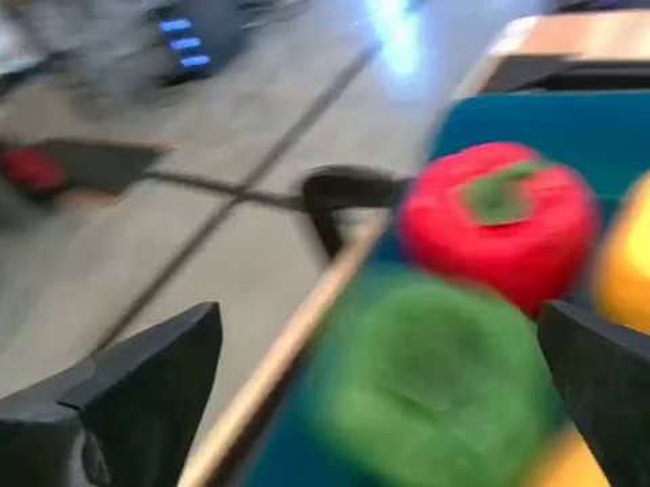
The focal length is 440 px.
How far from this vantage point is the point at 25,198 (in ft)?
7.921

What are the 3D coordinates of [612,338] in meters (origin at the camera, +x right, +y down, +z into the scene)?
(0.054, 0.018, 0.080)

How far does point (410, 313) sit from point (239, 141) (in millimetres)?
2259

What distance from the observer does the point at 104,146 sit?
2.794m

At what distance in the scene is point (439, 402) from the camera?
133 millimetres

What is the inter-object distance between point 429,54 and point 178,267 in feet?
5.303

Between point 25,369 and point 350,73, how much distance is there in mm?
2016

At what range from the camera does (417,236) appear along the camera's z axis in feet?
0.620

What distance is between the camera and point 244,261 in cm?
163.2

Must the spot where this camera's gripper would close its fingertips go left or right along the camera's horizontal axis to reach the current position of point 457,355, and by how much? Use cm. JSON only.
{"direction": "right", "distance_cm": 2.9}

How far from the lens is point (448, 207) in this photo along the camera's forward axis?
18.3 cm

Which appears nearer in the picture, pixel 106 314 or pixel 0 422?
pixel 0 422

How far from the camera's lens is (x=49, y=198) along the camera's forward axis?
8.216 feet

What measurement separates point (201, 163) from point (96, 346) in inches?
41.20

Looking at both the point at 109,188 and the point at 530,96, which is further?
the point at 109,188

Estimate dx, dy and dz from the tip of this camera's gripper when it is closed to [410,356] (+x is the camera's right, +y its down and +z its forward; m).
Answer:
(0.014, 0.017, 0.033)

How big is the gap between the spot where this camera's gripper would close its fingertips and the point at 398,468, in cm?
5.4

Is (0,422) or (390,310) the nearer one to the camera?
(0,422)

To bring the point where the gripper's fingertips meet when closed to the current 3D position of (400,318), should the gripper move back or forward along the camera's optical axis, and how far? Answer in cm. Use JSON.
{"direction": "forward", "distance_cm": 4.0}

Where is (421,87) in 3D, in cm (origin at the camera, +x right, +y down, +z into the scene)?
(45.4, -73.2, 204.2)

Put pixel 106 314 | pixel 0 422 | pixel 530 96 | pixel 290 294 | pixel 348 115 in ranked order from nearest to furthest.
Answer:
pixel 0 422, pixel 530 96, pixel 290 294, pixel 106 314, pixel 348 115

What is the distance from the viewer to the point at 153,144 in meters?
2.595

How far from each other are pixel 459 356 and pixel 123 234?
6.986ft

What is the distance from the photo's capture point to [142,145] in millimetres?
2628

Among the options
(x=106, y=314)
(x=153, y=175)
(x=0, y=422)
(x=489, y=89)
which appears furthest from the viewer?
(x=153, y=175)

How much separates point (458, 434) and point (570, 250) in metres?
0.087

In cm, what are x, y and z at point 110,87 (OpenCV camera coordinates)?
(-136.3, -99.4, 282.8)
